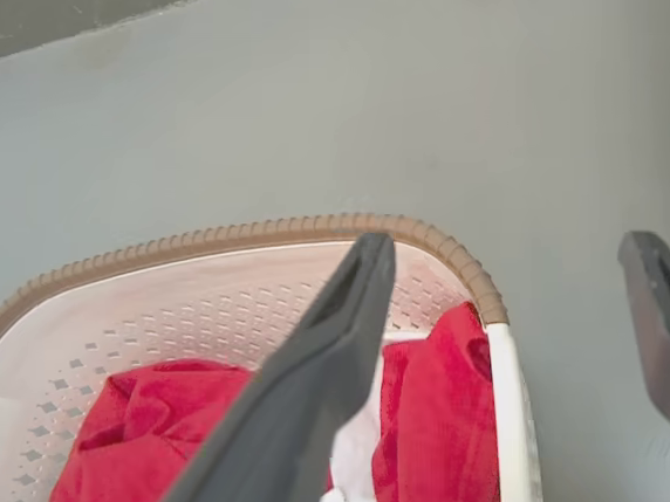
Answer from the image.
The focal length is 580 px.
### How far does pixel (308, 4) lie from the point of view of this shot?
55.1 cm

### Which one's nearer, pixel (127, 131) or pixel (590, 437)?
Pixel (590, 437)

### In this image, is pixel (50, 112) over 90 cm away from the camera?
No

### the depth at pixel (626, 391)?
29.7 cm

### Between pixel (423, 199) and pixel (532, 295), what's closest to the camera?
Pixel (532, 295)

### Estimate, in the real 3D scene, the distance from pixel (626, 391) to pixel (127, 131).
49.8 cm

